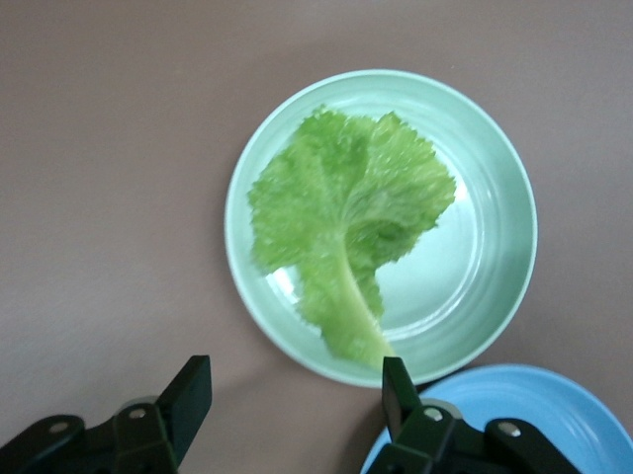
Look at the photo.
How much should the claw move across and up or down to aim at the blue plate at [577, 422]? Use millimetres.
Right: 184 mm / down: 68 mm
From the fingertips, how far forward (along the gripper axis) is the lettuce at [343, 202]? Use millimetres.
86 mm
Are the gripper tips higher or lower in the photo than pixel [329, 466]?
Higher
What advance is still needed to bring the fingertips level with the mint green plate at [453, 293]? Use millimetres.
100 mm
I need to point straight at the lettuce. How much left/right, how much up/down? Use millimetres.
Right: 25 mm / up: 79 mm
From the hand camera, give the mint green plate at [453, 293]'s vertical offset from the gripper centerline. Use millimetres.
Up: 18 mm
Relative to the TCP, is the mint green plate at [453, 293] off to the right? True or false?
True
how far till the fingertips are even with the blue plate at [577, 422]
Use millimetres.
87 mm
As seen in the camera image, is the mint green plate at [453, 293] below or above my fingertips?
Above
